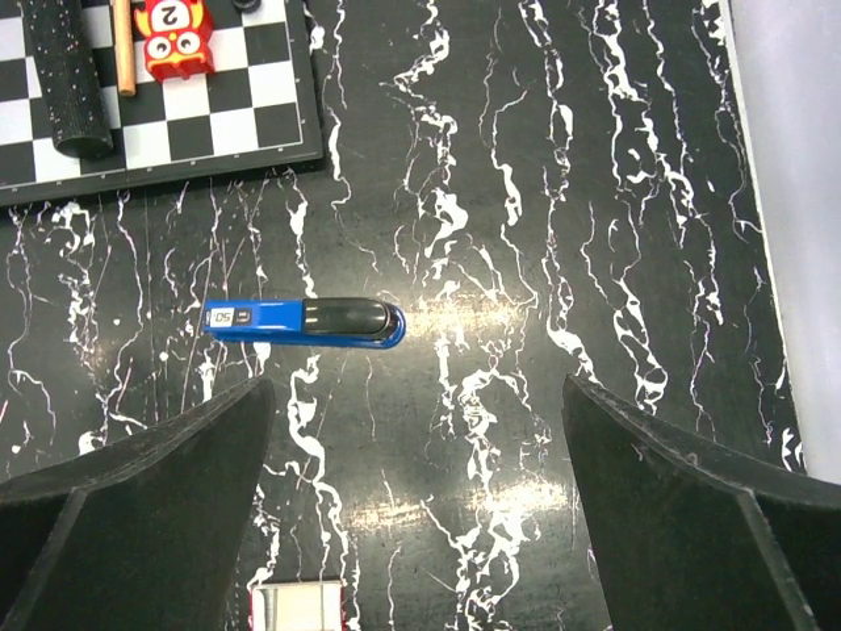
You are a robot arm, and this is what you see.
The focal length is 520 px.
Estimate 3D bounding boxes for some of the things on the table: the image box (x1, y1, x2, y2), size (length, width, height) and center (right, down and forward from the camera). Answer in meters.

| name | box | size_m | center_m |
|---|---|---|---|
| blue stapler | [202, 297, 406, 350] | [0.149, 0.032, 0.061] | [-0.086, 0.006, 0.388] |

